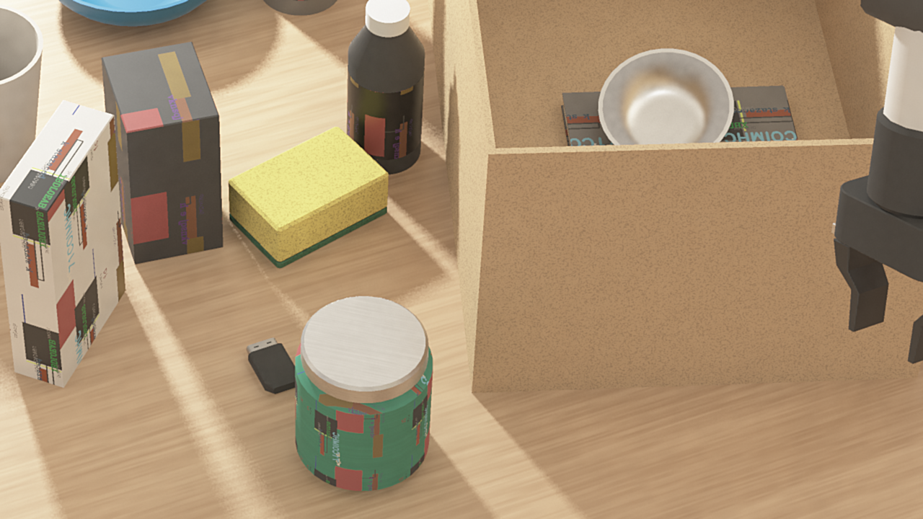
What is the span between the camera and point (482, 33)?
2.07 m

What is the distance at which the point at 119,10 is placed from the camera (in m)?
2.01

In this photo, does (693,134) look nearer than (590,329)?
No

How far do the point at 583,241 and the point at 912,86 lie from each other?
0.39 metres

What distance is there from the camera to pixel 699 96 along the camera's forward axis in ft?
6.50

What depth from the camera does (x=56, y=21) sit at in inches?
81.27

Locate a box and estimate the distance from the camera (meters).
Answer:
(165, 151), 1.828 meters

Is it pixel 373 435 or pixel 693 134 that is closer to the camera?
pixel 373 435

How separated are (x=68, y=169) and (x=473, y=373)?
0.979ft

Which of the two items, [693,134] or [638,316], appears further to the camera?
[693,134]

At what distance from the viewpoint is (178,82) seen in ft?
6.04

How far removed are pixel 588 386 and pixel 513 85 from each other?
11.60 inches

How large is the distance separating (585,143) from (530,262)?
0.25m

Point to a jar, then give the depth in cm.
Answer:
[363, 393], 169.7 cm

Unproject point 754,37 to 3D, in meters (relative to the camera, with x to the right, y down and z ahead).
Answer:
(0.220, -0.167, 2.081)

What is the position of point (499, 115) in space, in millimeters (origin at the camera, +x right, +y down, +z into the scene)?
(27, -104, 2010)

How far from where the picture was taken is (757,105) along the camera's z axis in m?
2.01

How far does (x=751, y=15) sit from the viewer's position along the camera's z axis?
6.885ft

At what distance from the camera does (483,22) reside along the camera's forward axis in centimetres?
208.0
